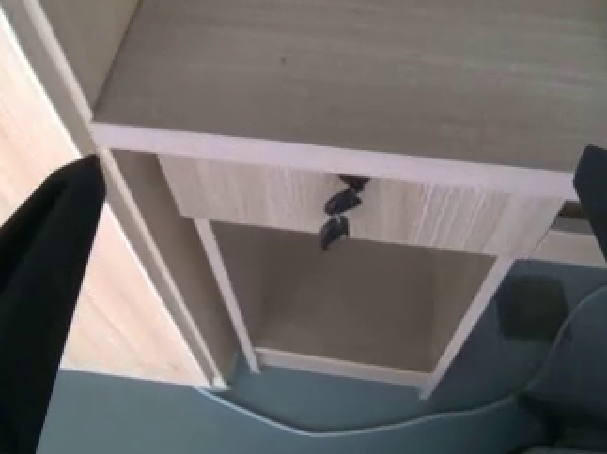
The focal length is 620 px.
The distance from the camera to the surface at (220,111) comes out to 41 cm.
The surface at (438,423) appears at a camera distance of 101 cm.
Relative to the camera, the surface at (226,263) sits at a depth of 68 cm.
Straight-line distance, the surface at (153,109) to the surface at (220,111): 5 cm.
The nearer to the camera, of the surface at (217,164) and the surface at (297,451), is the surface at (217,164).
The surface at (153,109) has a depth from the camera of 41 cm.
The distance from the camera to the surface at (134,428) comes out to 101 cm.
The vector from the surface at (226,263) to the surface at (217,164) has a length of 24 cm.
